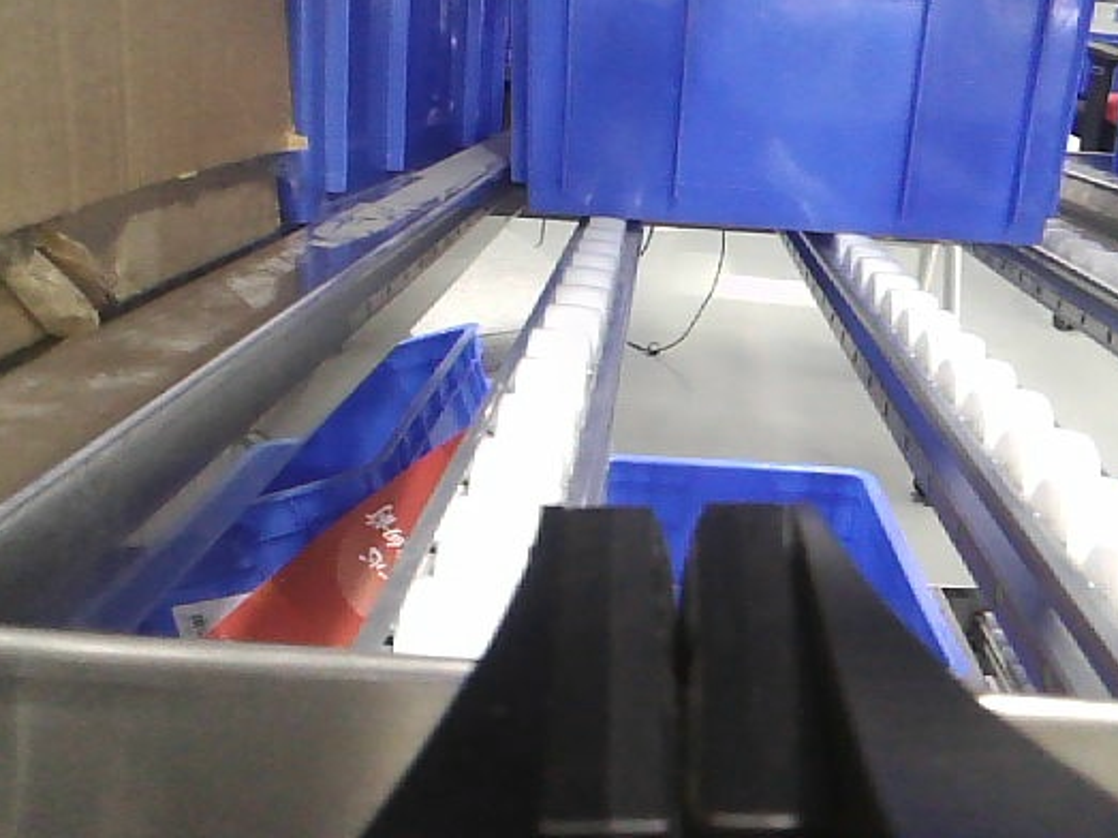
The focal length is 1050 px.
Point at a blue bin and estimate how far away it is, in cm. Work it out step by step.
Position in the image: (806, 48)
Edge pixels: (511, 54), (1074, 99)
Size in the image = √((1074 − 511)² + (99 − 54)²) = 565 px
Real size ≈ 33.9 cm
Distance from the camera = focal length × real size / size in the image = 1050 × 33.9 / 565 = 63.0 cm
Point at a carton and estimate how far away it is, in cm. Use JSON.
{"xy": [122, 3], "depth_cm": 33.7}
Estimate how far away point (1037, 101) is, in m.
0.640
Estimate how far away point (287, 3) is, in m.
0.459
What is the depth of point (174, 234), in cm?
41.7
